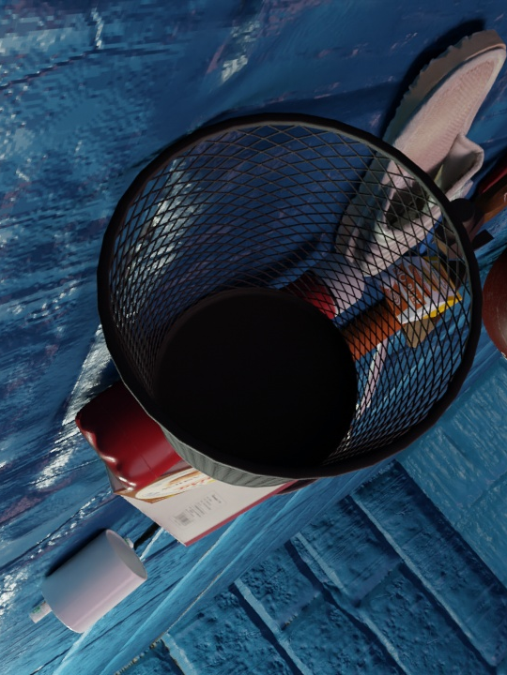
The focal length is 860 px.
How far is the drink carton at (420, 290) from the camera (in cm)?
93.7
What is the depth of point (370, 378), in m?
1.129
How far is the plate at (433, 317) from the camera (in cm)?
105.7
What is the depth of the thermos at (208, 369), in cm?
64.8
